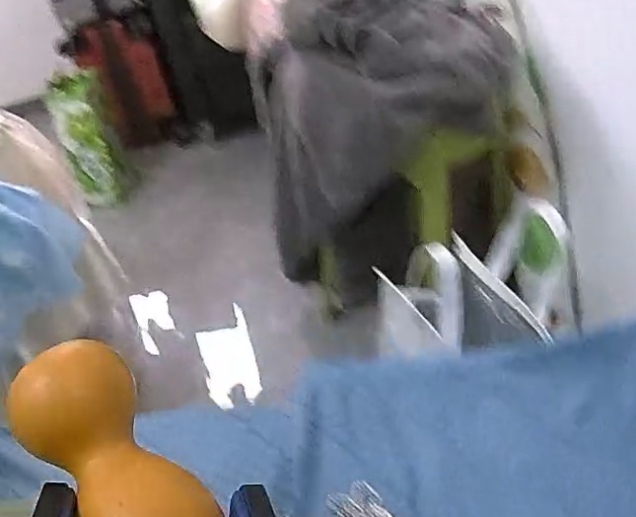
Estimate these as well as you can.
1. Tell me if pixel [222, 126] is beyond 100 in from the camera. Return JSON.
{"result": false}
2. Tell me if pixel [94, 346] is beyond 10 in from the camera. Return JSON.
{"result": false}
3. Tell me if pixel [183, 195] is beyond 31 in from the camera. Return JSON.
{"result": true}
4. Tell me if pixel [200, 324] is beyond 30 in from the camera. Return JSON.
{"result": true}
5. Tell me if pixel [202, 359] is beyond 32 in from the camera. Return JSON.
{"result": true}
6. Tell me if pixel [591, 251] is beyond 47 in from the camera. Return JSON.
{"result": false}
